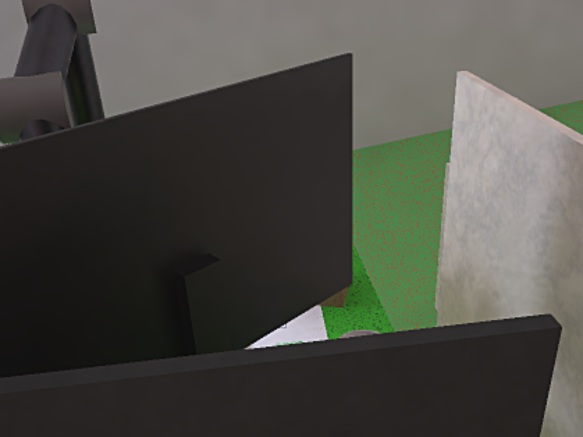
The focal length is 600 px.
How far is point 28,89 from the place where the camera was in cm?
78.4

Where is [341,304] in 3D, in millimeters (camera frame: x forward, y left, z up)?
(1112, -93, -160)

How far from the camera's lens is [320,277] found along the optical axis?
93.6 cm

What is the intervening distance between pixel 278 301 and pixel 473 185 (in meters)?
0.526

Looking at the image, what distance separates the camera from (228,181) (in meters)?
0.747

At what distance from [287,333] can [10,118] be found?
564mm

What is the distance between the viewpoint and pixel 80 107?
97.0cm

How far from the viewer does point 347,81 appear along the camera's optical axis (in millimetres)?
846

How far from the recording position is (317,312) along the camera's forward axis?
3.632 ft

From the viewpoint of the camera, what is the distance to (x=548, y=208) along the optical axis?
3.021ft

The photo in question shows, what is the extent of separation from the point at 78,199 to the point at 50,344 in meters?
0.163

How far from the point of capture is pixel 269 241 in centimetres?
83.0

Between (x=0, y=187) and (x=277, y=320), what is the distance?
461 mm

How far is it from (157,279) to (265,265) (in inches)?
6.94

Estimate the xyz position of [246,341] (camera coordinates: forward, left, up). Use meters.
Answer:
(0.858, 0.065, -0.179)

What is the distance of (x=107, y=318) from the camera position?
0.678 meters

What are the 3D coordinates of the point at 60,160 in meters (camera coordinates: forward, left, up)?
(0.586, 0.228, 0.057)

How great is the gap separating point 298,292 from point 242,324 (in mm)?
111
